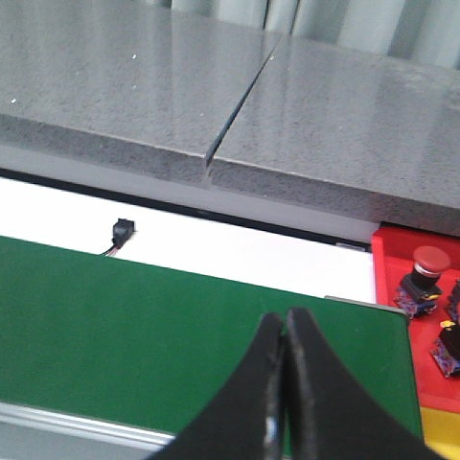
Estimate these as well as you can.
narrower than 5 centimetres, the red button @ (432, 259)? Yes or no?
yes
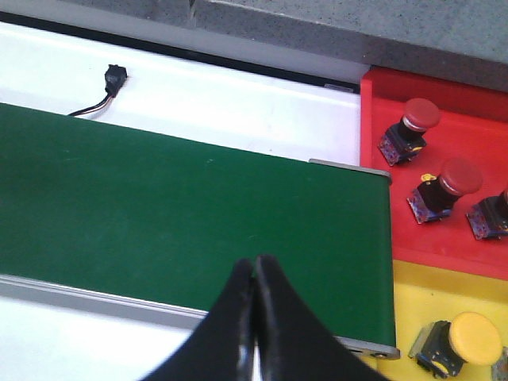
narrower than 4.9 centimetres, the yellow button @ (475, 339)? Yes or no?
yes
